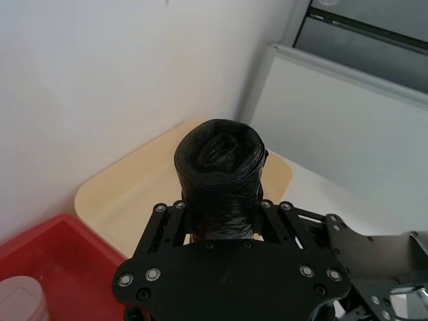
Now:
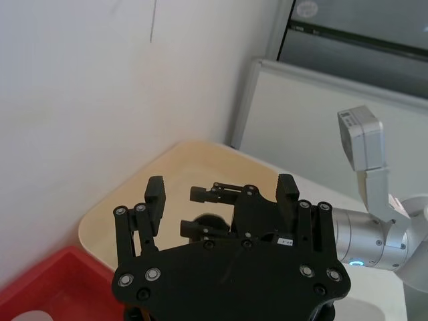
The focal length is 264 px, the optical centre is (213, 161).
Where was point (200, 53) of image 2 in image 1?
[216, 27]
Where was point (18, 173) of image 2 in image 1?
[13, 127]
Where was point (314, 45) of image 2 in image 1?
[332, 36]
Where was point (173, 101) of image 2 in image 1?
[184, 76]
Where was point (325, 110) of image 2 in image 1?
[338, 102]
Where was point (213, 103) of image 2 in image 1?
[224, 85]
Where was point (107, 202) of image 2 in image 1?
[107, 173]
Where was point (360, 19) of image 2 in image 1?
[384, 11]
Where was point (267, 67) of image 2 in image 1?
[283, 53]
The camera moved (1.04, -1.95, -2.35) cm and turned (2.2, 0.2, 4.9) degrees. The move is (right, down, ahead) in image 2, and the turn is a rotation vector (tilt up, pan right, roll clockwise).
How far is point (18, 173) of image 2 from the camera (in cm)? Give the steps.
Match in image 1: (13, 127)
Lens distortion: small
Corrected for the turn = (13, 127) rotated by (-2.2, -0.2, -4.9) degrees = (10, 154)
Shift in y = 154 - 173 = -19 px
Pixels from centre = 154 - 161 = -7 px
Depth = (focal length * move down - pixels from centre * move ahead) / shift = (264 * (-1.95) - (-7) * (-2.35)) / (-19) = (-514.8 - 16.45) / (-19) = -531.25 / (-19) = 28.0 cm
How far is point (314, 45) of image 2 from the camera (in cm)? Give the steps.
Match in image 1: (332, 36)
Lens distortion: small
Corrected for the turn = (332, 36) rotated by (-2.2, -0.2, -4.9) degrees = (318, 39)
Shift in y = 39 - 45 = -6 px, too small to triangulate
Depth ≈ 110.5 cm
